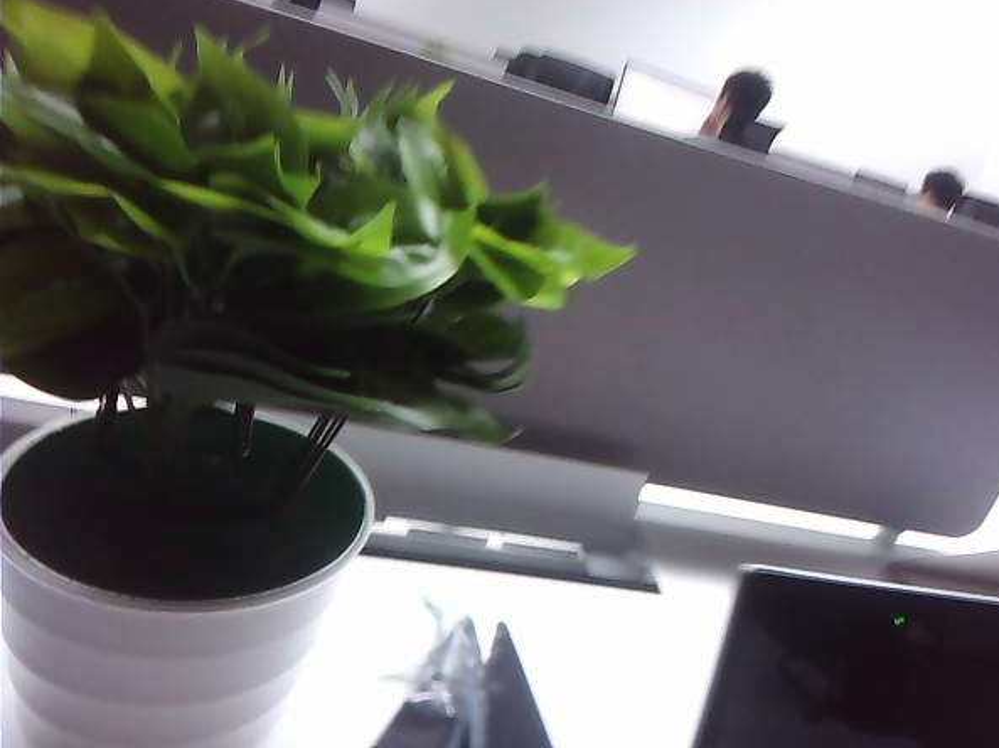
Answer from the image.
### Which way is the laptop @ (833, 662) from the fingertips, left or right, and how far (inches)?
Just about 4.2 in right.

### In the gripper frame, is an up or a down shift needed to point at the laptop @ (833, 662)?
It's down in the gripper's frame.

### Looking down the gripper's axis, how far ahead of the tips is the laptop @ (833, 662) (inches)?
4.6 in along the approach axis.

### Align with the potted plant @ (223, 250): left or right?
Left for the potted plant @ (223, 250).

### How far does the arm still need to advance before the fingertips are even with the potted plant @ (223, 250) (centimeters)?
16.2 cm forward.

